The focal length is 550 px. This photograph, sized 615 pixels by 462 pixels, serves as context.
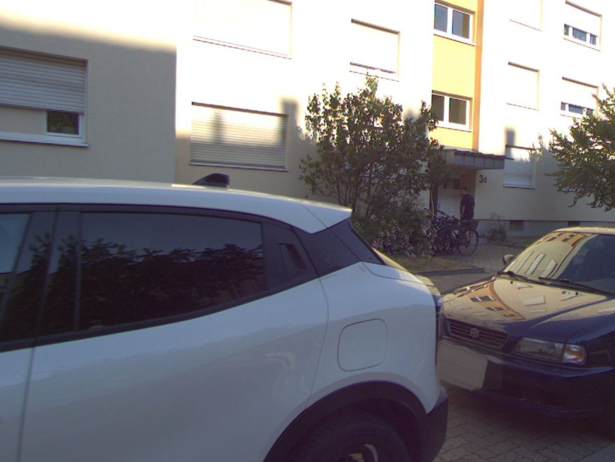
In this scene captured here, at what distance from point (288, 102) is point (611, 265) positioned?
1021 centimetres

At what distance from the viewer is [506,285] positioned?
4231 millimetres

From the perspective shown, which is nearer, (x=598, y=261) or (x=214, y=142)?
(x=598, y=261)

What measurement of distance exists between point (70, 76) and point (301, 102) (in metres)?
6.02

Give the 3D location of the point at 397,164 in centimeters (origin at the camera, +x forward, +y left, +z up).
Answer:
(1332, -223, 157)

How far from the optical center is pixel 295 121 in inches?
560

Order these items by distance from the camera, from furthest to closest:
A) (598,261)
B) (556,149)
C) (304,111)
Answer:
(556,149) > (304,111) > (598,261)

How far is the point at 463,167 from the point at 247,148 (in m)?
6.88

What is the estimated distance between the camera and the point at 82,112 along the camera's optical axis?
9.78 meters

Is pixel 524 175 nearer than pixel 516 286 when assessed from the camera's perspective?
No

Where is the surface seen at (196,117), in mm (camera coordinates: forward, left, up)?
(13203, 2520, 2538)

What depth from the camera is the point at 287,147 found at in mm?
14238

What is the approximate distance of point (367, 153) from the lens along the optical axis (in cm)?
1366

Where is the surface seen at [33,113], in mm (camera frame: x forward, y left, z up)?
(9401, 4306, 1810)

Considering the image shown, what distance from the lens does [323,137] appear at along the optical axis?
1323 centimetres

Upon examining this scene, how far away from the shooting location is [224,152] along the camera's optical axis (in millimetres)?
13544

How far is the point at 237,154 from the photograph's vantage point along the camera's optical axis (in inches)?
540

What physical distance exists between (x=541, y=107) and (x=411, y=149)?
28.9 feet

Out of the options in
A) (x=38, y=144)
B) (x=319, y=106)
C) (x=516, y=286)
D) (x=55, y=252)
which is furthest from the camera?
(x=319, y=106)

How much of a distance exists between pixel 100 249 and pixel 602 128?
17.1 metres

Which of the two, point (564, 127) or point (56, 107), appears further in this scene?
point (564, 127)

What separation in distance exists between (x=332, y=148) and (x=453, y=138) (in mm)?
5506

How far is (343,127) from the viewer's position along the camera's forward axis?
43.4 feet
